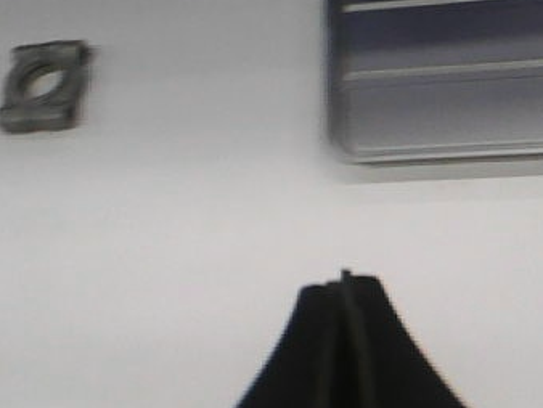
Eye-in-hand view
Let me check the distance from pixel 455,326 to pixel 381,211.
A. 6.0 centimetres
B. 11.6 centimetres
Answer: A
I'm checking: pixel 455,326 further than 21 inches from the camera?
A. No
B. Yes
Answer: A
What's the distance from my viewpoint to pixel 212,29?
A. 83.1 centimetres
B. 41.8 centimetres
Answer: B
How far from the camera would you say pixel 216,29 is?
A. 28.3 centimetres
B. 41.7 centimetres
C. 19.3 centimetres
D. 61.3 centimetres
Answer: B
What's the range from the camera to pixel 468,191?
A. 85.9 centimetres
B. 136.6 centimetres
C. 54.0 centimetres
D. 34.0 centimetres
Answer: D
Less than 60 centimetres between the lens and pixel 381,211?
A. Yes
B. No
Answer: A
